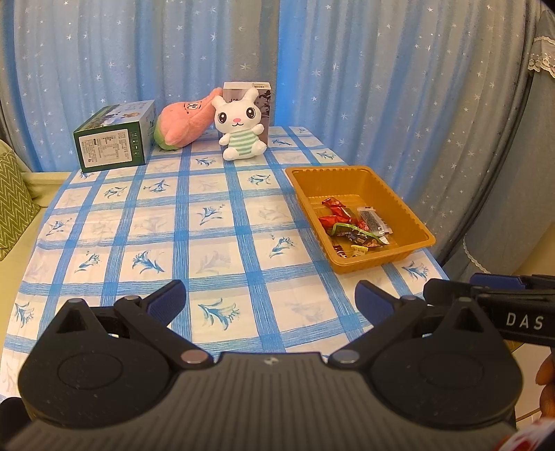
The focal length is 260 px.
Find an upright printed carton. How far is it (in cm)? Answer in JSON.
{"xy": [265, 97], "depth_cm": 67.6}
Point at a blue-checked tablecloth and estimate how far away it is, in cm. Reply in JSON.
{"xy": [207, 243], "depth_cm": 45.5}
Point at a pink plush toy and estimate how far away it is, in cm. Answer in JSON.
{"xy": [183, 123], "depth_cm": 66.8}
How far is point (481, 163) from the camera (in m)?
0.950
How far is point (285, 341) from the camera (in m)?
0.322
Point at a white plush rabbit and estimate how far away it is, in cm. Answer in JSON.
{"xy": [240, 130], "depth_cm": 64.9}
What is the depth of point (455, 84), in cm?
79.0
